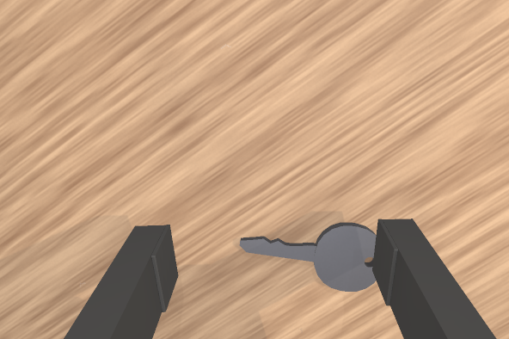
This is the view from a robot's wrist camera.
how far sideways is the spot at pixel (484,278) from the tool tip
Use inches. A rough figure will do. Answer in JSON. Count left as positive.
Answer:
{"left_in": -3}
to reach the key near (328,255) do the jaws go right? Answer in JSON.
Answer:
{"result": true}
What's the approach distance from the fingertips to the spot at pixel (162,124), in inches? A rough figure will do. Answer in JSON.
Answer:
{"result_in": 1}
